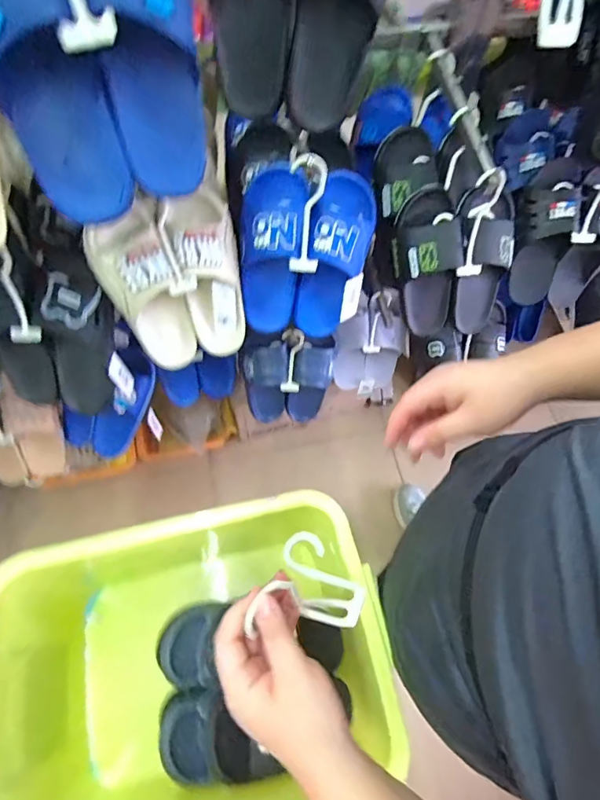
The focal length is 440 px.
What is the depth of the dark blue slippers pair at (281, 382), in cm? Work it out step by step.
Edge pixels: (239, 367), (333, 367)
True size ≈ 21.6 cm
Apparent size = 333 - 239 = 94 px
Depth = focal length · true size / apparent size = 440 · 21.6 / 94 = 101.1 cm
